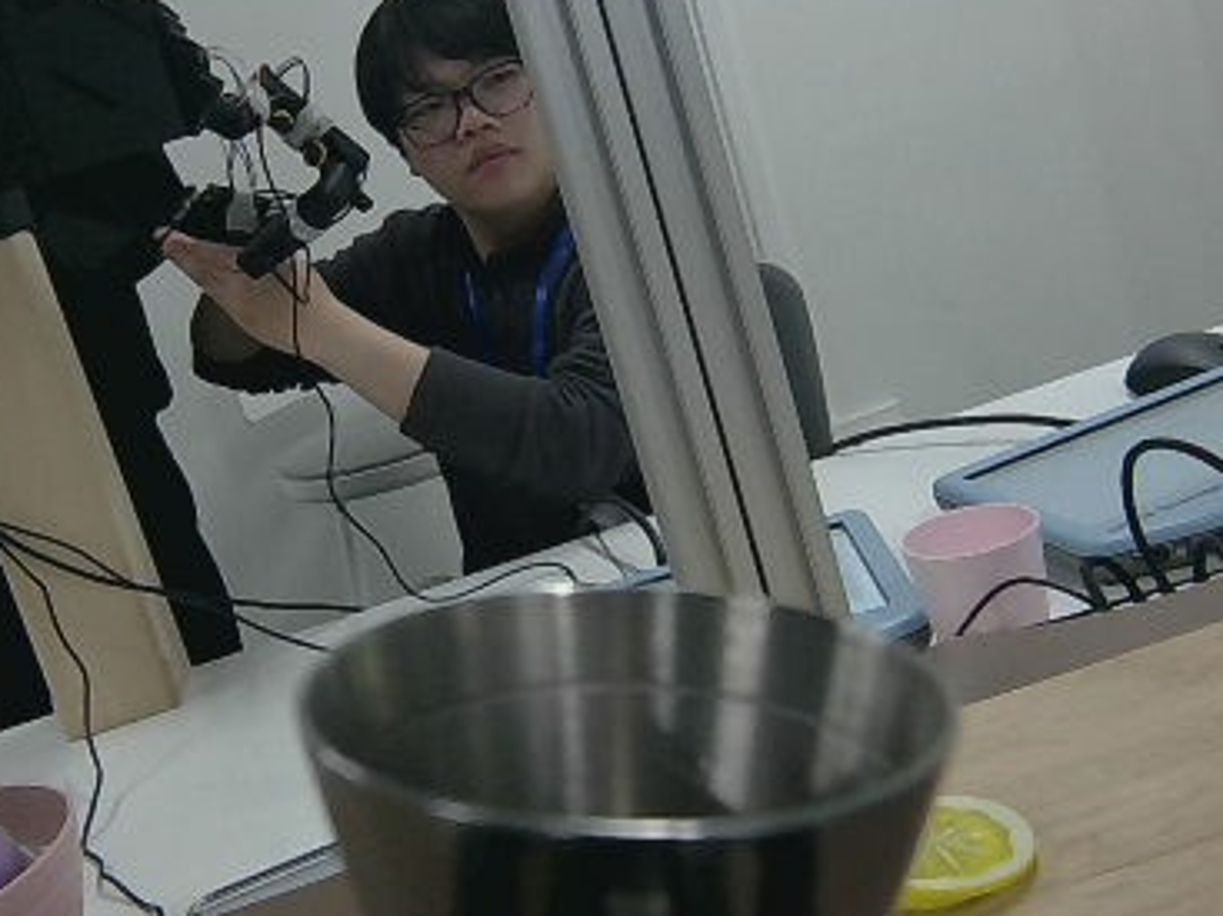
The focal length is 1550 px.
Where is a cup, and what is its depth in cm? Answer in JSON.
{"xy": [968, 547], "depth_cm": 85.7}
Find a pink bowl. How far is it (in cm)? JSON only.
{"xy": [34, 914], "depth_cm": 76.2}
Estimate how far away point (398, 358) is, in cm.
125.3
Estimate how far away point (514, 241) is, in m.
1.42
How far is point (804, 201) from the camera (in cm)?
257.3
